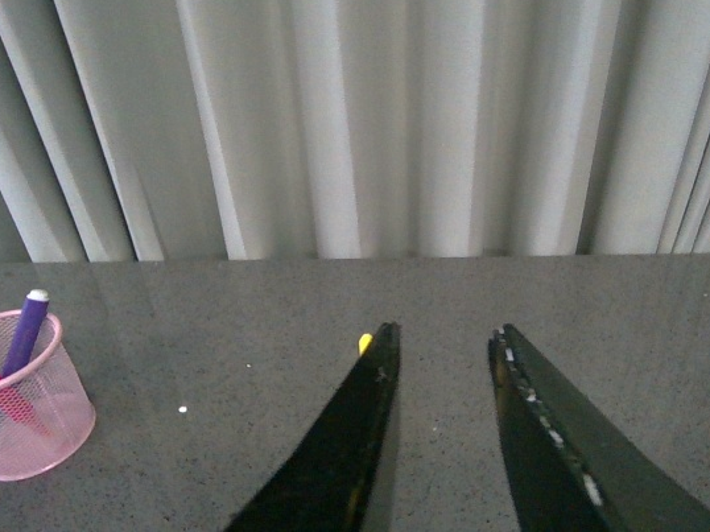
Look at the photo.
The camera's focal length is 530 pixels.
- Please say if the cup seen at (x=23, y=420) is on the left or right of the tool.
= left
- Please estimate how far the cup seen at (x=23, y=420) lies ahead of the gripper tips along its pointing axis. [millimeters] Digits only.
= 173
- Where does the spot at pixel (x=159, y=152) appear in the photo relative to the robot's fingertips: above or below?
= above
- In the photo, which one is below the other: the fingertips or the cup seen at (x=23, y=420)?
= the cup seen at (x=23, y=420)
